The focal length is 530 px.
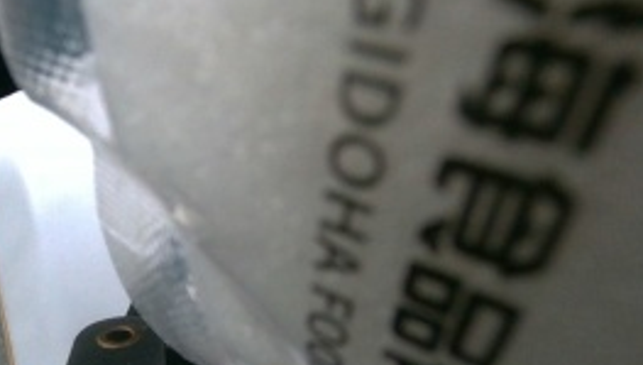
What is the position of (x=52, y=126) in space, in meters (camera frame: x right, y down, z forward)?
(-0.169, -0.036, 0.320)

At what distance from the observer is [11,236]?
0.262 m

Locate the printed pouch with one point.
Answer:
(421,177)

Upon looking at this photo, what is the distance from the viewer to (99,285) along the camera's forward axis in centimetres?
23.5

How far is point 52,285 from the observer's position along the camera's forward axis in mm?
238

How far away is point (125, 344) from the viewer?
0.080 m

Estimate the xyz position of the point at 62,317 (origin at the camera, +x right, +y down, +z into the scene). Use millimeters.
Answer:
(-118, 61, 225)

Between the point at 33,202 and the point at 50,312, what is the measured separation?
0.258ft

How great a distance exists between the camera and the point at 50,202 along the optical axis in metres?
0.276

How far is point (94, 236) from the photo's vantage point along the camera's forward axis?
255mm

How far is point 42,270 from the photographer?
0.245 m

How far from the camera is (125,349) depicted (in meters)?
0.080
